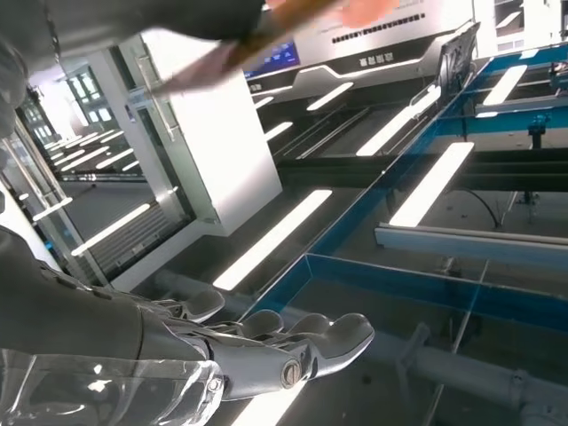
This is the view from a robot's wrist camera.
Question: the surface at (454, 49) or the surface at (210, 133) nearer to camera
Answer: the surface at (210, 133)

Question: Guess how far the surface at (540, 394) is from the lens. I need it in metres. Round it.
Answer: 1.5 metres

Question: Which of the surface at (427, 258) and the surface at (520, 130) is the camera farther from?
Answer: the surface at (520, 130)

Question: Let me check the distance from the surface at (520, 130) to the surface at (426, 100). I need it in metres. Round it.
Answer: 1.1 metres

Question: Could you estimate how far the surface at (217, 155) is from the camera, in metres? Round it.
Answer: 3.5 metres

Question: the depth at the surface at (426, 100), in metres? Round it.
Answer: 4.4 metres

